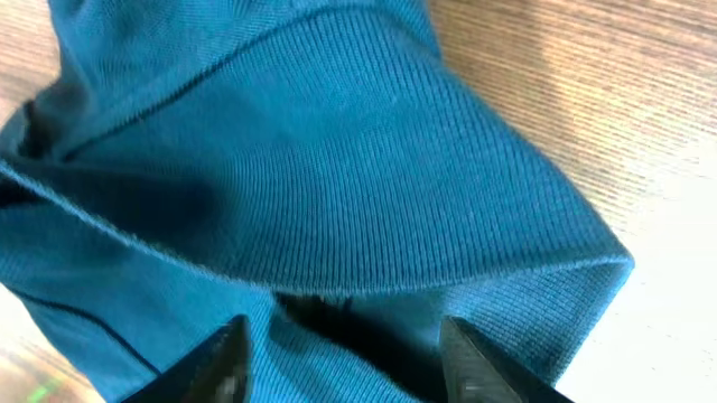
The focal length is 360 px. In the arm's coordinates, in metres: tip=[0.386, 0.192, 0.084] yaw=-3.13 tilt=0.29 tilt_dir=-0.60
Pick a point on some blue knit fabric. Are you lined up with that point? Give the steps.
Blue knit fabric: pixel (258, 152)
Spot straight below the gripper: (379, 274)
Gap right in the image ≈ -0.068 m
Gap up in the image ≈ 0.035 m
Image right, in the arm's axes = (cos(yaw), sin(yaw)) = (cos(-3.13), sin(-3.13)) = (-1.000, -0.012)
Image up, in the arm's axes = (-sin(yaw), cos(yaw)) = (0.012, -1.000)
Move = gap right × image right + gap up × image up = -0.068 × (-1.000, -0.012) + 0.035 × (0.012, -1.000) = (0.068, -0.034) m
Goal = tip + move = (0.386, 0.192) + (0.068, -0.034) = (0.454, 0.158) m
Length of the move = √(0.068² + (-0.034)²) = 0.076 m
Lined up (within 0.02 m)? 0.076 ≥ 0.02, so no
